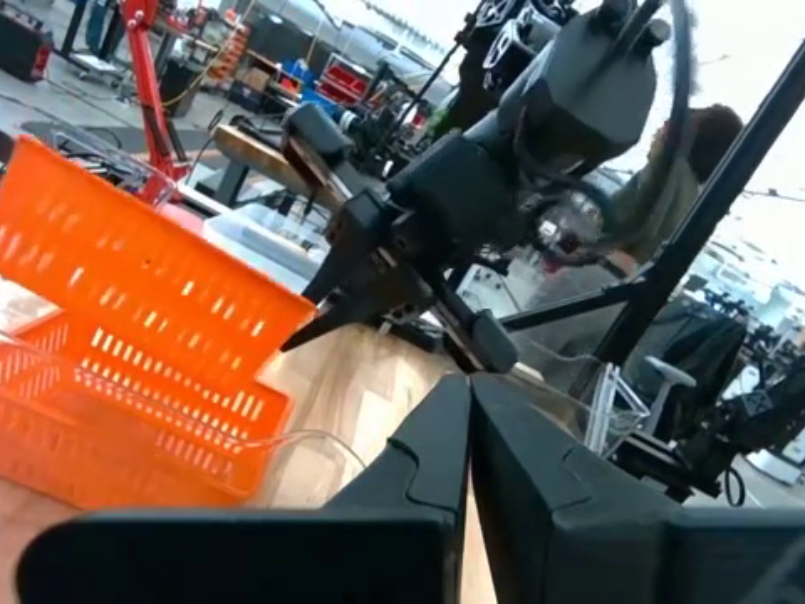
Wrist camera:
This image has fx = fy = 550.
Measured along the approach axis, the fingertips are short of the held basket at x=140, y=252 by 157 mm.
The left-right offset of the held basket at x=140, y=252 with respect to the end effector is 149 mm to the left.
